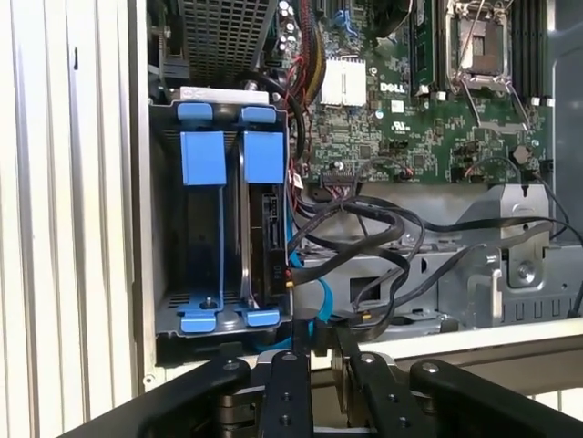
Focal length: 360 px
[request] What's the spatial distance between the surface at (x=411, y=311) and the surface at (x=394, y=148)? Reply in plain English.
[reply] Close to 15.9 cm.
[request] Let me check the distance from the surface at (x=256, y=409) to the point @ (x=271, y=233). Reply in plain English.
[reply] Straight line: 9.9 cm.
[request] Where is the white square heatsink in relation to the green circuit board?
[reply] The white heatsink is on the green circuit board.
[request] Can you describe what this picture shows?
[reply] A black gripper reaches over an open computer case containing a motherboard, loose cables and a drive cage with blue plastic parts.
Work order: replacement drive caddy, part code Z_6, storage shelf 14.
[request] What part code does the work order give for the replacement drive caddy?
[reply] Z_6
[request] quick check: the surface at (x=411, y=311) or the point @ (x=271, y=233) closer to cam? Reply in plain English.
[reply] The point @ (x=271, y=233) is closer to the camera.
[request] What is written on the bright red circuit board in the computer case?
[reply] The circuit board is green, not red, and it has DELL written on it.
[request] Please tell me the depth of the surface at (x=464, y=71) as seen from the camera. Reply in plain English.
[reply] Maybe 36.5 cm.
